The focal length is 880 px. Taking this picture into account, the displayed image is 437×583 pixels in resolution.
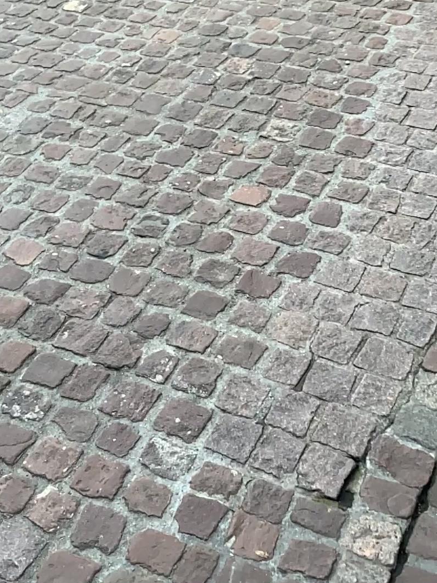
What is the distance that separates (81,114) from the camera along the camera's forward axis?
2.84 metres

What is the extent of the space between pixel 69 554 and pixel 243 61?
1892 millimetres

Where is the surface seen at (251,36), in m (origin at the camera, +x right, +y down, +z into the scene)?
(0.12, -0.93, 3.15)

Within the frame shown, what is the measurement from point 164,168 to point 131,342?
71cm

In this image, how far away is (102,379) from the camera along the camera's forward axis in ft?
6.42

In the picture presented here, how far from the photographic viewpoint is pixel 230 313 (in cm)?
207

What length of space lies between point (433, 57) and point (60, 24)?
4.81ft

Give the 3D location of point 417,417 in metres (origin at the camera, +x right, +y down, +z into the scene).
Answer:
(0.40, 0.25, 1.80)

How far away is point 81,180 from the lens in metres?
2.55

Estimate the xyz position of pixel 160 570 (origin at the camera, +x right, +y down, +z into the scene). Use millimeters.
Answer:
(-99, 480, 1601)

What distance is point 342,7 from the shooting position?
3.26 metres

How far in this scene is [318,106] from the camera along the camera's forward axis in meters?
2.74

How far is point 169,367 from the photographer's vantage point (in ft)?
6.44

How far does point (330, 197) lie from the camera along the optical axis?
7.82 feet

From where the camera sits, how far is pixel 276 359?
195 centimetres

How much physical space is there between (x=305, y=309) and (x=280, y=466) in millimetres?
443
